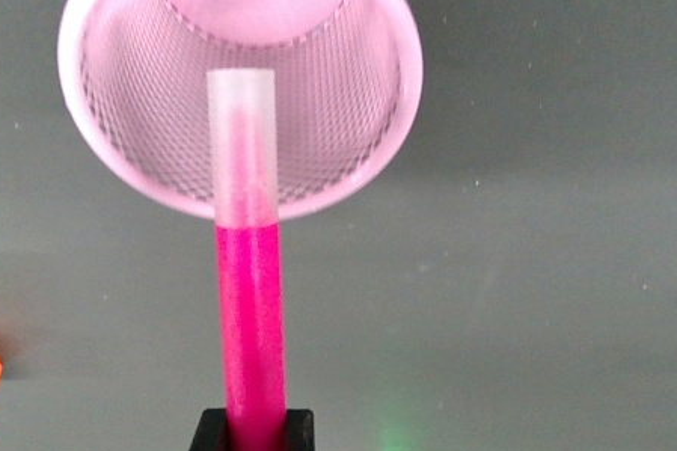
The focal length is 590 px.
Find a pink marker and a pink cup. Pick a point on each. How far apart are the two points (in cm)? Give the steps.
Pink marker: at (255, 317), depth: about 13.5 cm
Pink cup: at (157, 150), depth: about 18.0 cm
Offset across the image: about 5.7 cm
Depth offset = 18.0 - 13.5 = 4.5 cm
Straight-line distance = sqrt(offset across the image^2 + depth offset^2) = sqrt(5.7^2 + 4.5^2) = 7.3 cm
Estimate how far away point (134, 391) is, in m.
0.466
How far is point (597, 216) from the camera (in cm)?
32.2
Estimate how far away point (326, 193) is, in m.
0.175
